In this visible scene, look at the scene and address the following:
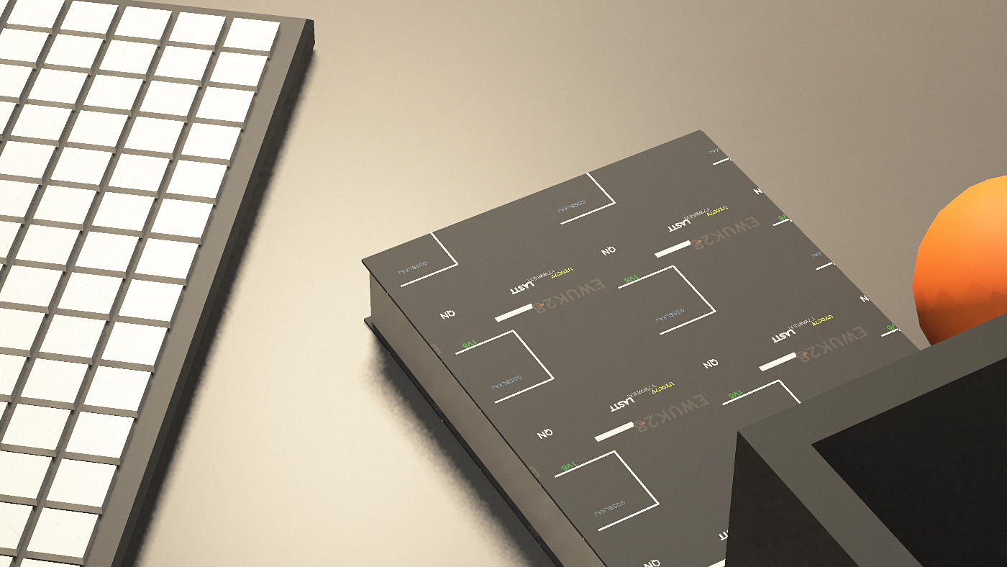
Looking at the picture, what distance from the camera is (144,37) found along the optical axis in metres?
0.896

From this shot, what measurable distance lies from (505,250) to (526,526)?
0.307ft

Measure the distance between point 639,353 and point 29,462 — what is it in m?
0.179

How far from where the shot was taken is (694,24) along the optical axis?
0.930m

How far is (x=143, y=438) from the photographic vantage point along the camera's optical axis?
2.505 feet

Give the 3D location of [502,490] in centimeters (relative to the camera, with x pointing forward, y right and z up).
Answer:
(76.7, 0.0, -6.0)

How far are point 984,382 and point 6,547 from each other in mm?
294

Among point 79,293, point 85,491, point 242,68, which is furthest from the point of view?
point 242,68

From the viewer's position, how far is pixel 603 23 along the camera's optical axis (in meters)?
0.931

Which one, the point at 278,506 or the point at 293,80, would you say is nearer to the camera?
the point at 278,506

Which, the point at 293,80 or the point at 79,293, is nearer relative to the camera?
the point at 79,293

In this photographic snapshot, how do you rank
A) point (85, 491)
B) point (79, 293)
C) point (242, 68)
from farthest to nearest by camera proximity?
point (242, 68) → point (79, 293) → point (85, 491)

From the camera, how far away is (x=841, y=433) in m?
0.553

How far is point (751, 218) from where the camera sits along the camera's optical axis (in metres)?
0.817

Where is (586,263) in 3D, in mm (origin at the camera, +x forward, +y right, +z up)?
(801, 25, 6)

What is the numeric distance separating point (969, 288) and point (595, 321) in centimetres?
11.0

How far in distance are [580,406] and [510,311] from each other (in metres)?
0.044

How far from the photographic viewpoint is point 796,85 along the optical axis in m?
0.906

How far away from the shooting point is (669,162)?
2.743ft

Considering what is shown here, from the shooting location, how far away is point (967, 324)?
764mm

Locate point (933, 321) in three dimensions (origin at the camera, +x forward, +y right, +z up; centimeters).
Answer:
(77.6, 12.6, -1.1)

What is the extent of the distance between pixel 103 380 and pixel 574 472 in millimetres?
145
